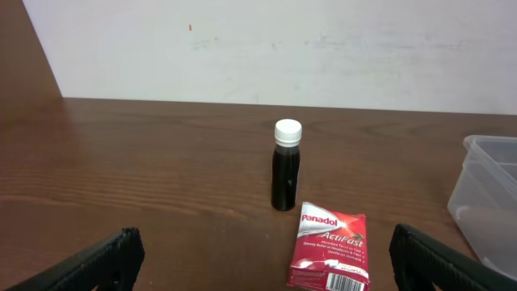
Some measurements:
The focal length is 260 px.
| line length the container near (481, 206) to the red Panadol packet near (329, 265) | 18.1 cm |
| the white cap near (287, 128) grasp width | 2.8 cm |
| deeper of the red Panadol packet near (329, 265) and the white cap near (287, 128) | the white cap |
